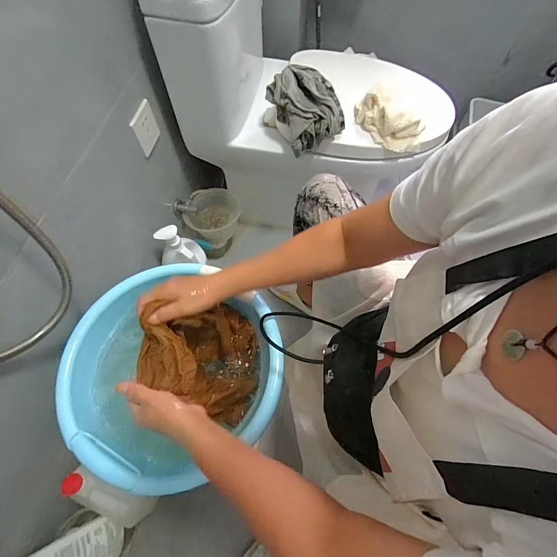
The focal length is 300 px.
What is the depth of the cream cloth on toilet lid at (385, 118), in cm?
71.9
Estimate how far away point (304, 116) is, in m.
0.670
